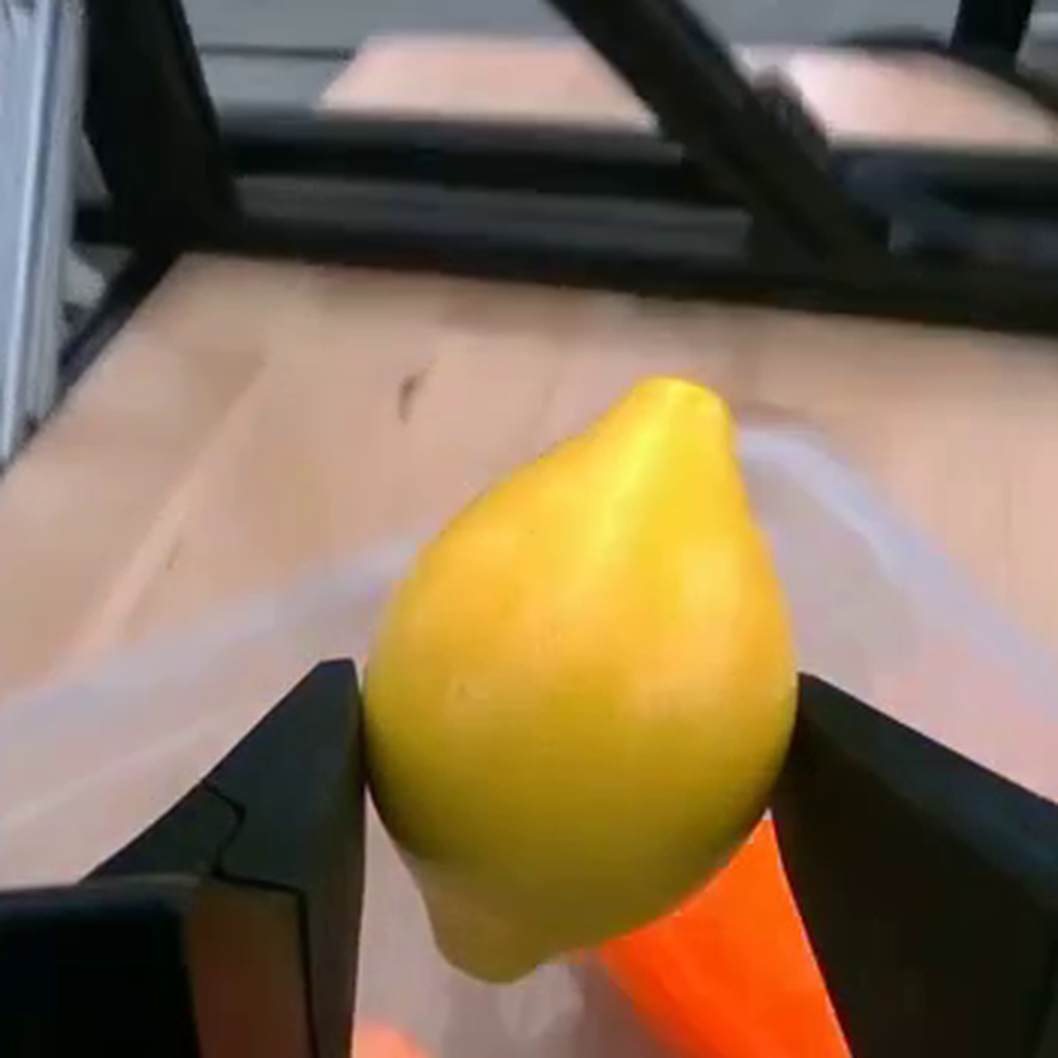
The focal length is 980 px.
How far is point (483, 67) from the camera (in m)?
0.430
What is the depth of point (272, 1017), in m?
0.065
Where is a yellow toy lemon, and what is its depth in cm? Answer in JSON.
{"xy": [580, 694], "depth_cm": 8.2}
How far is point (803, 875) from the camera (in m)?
0.105
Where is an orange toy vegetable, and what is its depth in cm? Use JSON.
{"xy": [718, 978], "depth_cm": 14.2}
